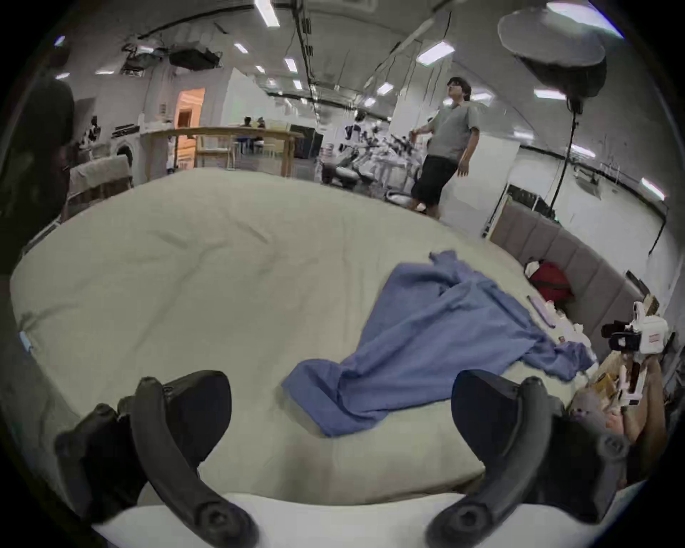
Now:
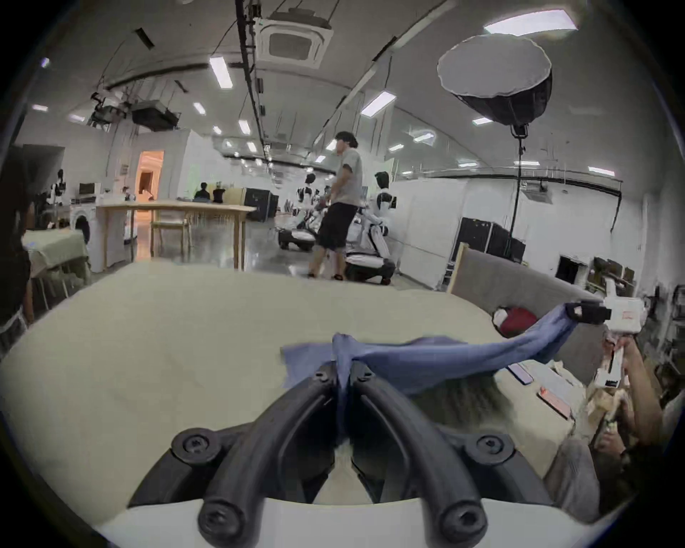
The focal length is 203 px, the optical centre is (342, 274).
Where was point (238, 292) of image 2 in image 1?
[291, 189]
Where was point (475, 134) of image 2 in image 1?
[534, 107]
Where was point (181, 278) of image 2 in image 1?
[235, 178]
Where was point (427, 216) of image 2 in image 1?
[474, 171]
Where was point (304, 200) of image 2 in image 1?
[352, 137]
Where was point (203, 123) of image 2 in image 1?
[246, 62]
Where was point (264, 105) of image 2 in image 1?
[311, 45]
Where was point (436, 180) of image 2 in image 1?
[487, 138]
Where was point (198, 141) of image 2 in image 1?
[241, 78]
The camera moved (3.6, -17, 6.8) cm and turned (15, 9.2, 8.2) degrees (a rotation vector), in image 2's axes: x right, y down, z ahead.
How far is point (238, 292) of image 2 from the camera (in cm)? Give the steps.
Same point in image 1: (291, 189)
Lens distortion: too large to triangulate
Depth ≈ 71.8 cm
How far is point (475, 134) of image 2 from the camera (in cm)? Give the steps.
Same point in image 1: (534, 107)
Lens distortion: too large to triangulate
Depth ≈ 502.4 cm
